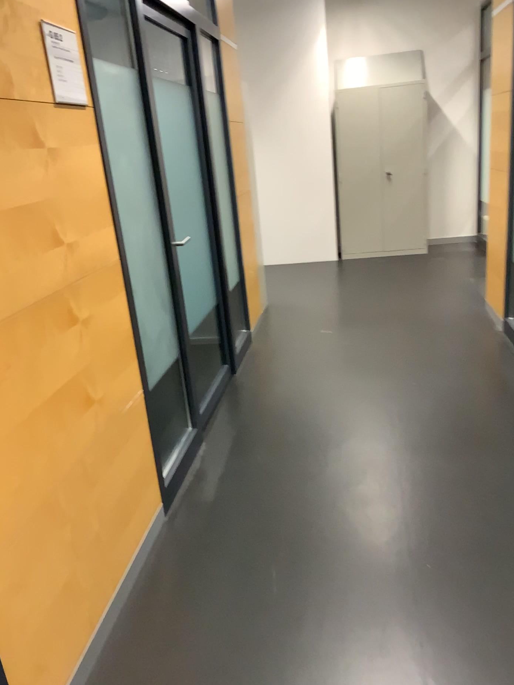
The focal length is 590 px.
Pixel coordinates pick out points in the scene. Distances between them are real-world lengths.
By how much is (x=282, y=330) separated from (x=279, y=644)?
3.03 metres

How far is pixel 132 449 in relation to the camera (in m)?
2.16

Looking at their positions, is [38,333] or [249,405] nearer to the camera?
[38,333]

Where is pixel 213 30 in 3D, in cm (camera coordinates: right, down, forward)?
(-29, -206, 388)

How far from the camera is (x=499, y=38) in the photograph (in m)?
3.58

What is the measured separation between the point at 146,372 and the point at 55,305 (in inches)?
28.8

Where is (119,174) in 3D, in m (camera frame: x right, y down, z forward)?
(-0.50, -0.61, 2.14)

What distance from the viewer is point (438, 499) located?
2367 mm

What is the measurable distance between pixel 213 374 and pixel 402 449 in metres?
1.20

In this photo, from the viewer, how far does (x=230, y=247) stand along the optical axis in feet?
13.6

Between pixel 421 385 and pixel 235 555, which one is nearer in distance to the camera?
pixel 235 555

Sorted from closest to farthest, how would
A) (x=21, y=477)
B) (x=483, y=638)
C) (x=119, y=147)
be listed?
(x=21, y=477) < (x=483, y=638) < (x=119, y=147)

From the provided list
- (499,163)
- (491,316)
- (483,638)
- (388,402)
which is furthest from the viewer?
(491,316)

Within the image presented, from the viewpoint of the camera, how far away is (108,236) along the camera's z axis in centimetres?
201

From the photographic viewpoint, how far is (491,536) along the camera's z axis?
2.13 meters

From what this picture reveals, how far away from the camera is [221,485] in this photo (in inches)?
103

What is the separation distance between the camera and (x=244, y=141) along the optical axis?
441cm

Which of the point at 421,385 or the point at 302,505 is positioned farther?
the point at 421,385

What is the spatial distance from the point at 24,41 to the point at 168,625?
1728 millimetres

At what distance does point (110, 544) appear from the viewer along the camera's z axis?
1947 millimetres

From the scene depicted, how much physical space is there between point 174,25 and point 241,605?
9.39 feet

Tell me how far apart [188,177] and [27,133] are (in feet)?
6.70

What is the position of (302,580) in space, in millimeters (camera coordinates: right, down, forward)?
(154, 807, 2007)
